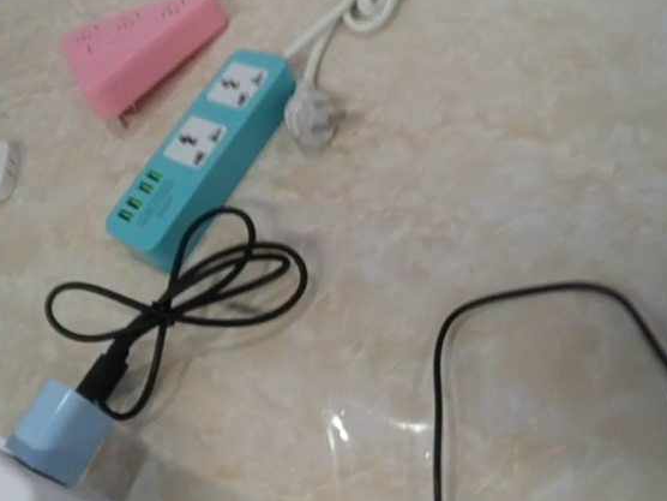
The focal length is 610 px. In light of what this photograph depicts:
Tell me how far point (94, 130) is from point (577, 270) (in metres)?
0.372

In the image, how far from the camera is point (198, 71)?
46.2cm

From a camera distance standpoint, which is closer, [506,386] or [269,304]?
[506,386]

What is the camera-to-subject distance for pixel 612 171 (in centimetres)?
32.7

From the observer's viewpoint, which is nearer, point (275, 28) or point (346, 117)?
point (346, 117)

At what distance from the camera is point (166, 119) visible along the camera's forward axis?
0.446 m

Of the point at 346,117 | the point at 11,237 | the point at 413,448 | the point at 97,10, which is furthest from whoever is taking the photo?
the point at 97,10

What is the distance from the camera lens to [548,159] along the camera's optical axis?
1.121 ft

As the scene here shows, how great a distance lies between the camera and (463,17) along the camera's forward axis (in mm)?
413

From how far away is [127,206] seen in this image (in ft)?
1.222

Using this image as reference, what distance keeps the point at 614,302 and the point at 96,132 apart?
0.390 m

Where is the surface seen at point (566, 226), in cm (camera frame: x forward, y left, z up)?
(31.9, -12.6, 1.3)

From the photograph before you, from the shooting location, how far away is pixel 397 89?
1.301ft

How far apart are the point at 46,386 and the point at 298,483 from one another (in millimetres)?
135

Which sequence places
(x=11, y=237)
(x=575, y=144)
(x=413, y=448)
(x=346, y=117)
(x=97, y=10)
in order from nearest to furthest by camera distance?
(x=413, y=448) < (x=575, y=144) < (x=346, y=117) < (x=11, y=237) < (x=97, y=10)

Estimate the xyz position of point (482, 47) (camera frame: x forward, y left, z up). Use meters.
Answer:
(0.395, -0.101, 0.136)

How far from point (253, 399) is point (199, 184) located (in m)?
0.133

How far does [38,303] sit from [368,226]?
233 millimetres

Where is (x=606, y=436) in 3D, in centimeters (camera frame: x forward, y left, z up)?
(26.4, -12.7, -8.6)

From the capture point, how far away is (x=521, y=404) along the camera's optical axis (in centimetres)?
28.3

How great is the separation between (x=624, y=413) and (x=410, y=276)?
13.0 cm

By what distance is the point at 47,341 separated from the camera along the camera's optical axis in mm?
380

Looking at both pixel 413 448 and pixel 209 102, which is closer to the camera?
pixel 413 448
